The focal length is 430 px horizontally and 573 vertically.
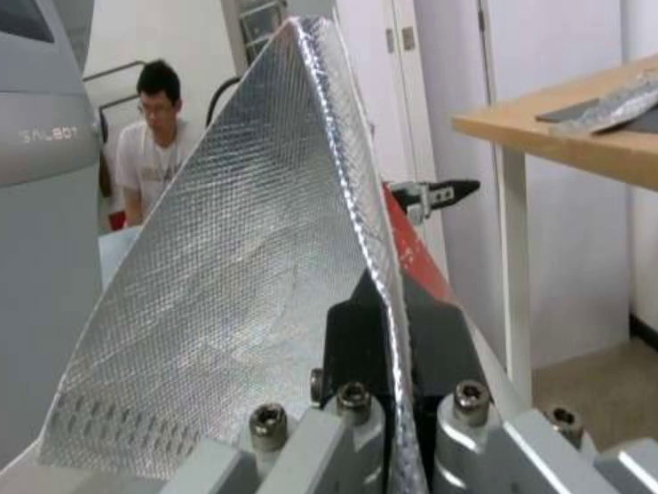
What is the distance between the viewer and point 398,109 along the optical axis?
1097mm

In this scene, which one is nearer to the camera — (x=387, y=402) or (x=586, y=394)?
(x=387, y=402)

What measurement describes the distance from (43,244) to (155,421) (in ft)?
0.460

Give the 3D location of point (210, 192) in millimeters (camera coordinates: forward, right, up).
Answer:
(180, -48, 16)

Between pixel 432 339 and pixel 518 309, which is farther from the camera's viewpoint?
pixel 518 309

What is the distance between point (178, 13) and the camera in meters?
3.019

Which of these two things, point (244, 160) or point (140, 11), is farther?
point (140, 11)

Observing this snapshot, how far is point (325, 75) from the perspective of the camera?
0.486ft

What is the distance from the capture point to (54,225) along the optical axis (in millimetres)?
276

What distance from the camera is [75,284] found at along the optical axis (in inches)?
11.66

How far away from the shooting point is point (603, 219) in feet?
4.352

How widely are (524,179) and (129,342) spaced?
845mm

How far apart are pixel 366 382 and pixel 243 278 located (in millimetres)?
99

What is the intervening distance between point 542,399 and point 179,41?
2811 mm

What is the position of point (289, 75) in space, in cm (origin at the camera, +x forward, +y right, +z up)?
(16.6, -1.5, 4.8)

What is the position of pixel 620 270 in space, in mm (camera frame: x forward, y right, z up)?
(1356, 962, -58)

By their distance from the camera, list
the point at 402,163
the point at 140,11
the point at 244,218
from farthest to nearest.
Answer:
the point at 140,11 > the point at 402,163 > the point at 244,218

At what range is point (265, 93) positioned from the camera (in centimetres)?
17.0

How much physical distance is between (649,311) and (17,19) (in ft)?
5.278

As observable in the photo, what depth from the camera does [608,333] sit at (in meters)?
1.394

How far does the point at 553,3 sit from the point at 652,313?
0.780 meters

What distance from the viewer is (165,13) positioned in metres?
3.000

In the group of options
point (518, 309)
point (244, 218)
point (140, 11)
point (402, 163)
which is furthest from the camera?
point (140, 11)
